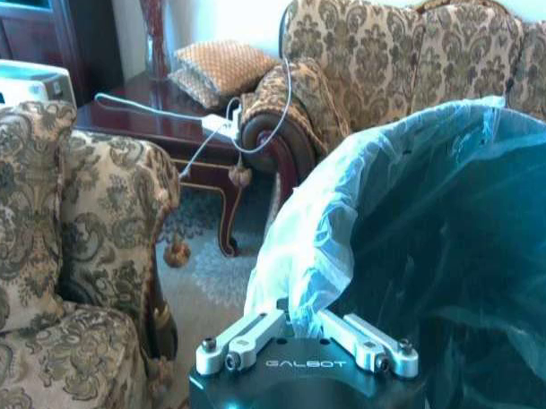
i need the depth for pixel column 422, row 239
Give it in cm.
Around 25.0 cm
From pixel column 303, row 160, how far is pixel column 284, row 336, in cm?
Around 109.3 cm
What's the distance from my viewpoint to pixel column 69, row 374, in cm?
Around 61.2 cm
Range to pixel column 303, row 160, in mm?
Around 1223 mm
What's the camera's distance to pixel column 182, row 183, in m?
Around 1.327 m
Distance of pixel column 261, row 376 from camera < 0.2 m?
Yep
